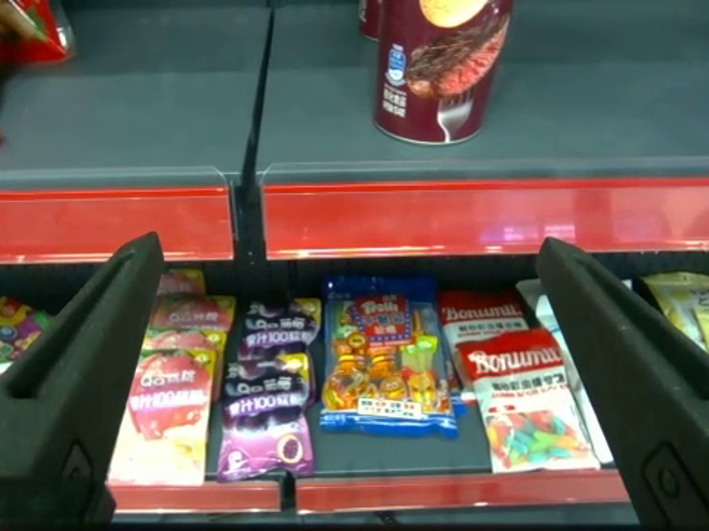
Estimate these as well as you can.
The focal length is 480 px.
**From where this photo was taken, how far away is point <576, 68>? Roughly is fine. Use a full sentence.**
The depth of point <576, 68> is 37 centimetres.

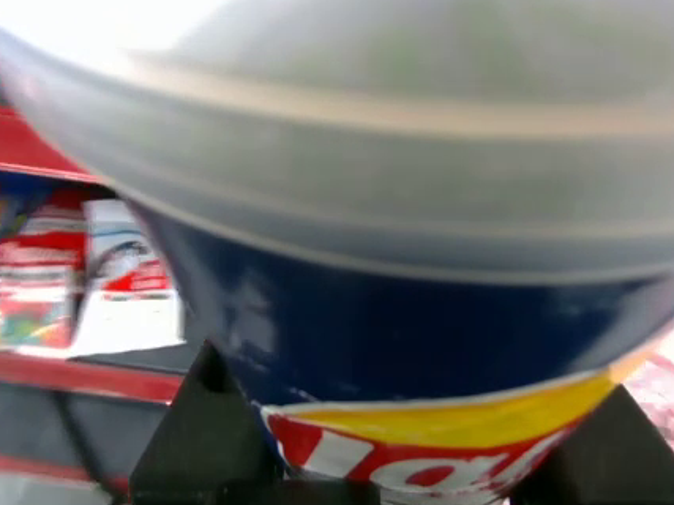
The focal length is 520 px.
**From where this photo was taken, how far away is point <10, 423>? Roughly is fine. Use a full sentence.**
The depth of point <10, 423> is 102 centimetres.

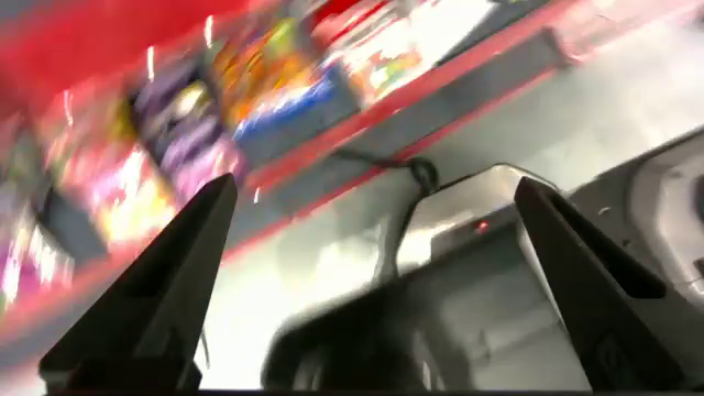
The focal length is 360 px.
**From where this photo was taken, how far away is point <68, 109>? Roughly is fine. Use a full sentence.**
The depth of point <68, 109> is 54 centimetres.

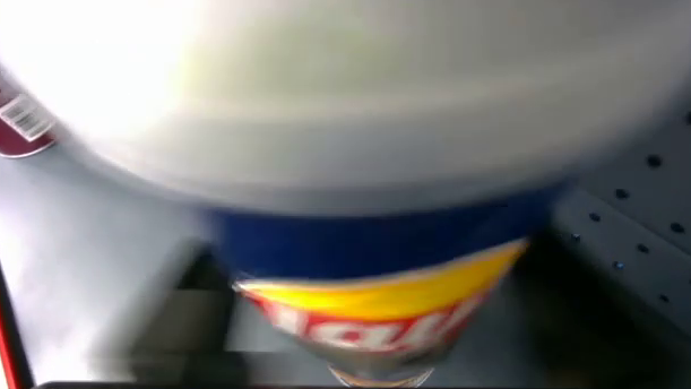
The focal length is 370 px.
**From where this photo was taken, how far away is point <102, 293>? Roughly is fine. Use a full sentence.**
The depth of point <102, 293> is 24 centimetres.

